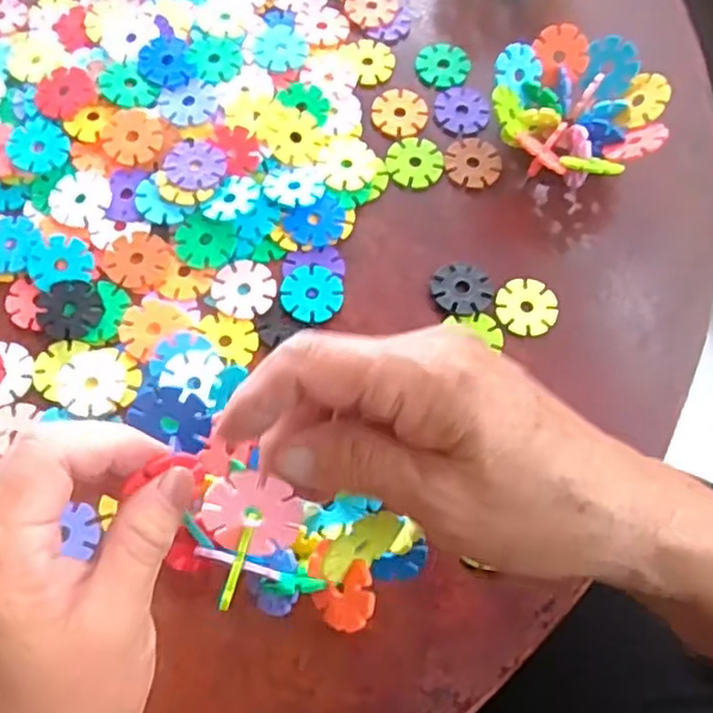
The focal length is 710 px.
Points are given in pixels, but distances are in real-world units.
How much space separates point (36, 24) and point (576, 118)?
313 millimetres

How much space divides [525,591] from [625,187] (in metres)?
0.235

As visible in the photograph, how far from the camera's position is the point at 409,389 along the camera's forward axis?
0.193m

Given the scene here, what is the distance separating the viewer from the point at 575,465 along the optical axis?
192mm

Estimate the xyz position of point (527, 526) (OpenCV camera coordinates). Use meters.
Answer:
(0.046, 0.045, 0.190)

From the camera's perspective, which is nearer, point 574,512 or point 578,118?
point 574,512

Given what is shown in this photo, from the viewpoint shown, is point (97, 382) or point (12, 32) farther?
point (12, 32)

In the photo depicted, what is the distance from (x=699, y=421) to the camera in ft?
2.999

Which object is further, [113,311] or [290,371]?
[113,311]

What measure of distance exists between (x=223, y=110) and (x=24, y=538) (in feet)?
0.868

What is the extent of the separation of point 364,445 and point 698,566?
0.317 feet

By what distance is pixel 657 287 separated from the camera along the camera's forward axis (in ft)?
1.226

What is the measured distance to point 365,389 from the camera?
197 mm

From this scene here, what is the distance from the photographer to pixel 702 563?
0.193 metres

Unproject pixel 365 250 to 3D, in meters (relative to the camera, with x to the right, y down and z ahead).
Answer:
(0.005, -0.056, 0.376)

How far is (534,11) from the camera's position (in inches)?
17.42

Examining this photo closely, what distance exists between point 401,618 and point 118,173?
26.5 cm

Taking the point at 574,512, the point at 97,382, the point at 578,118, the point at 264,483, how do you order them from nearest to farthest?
the point at 574,512 → the point at 264,483 → the point at 97,382 → the point at 578,118

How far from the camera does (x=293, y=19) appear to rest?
42.0 centimetres

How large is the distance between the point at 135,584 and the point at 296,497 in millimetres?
56

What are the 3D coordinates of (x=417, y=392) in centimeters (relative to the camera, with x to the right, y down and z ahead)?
(1.7, 1.0, 19.2)

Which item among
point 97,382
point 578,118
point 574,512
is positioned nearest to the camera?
point 574,512

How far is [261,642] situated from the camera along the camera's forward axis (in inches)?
12.08
